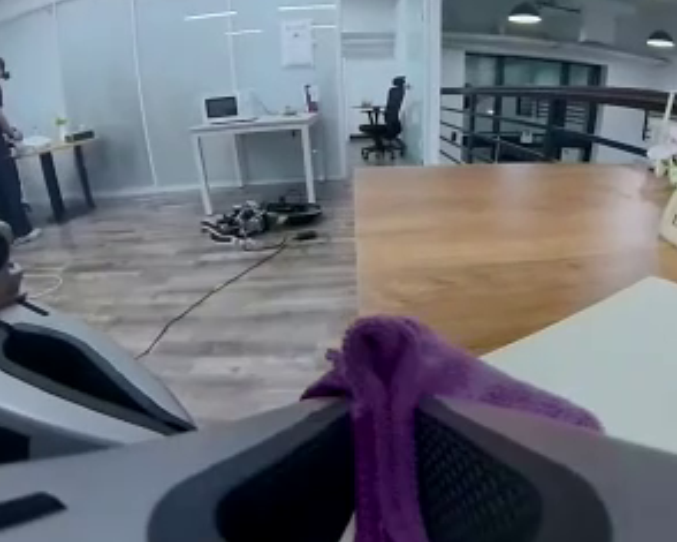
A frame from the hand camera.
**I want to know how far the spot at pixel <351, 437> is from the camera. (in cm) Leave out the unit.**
10.1

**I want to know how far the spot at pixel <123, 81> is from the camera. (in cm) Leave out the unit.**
316.5

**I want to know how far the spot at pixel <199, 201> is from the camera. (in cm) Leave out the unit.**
330.0

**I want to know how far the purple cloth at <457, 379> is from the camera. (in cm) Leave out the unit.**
10.3

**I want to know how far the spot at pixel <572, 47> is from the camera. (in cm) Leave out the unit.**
407.5

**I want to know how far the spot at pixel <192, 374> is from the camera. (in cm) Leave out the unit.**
132.0

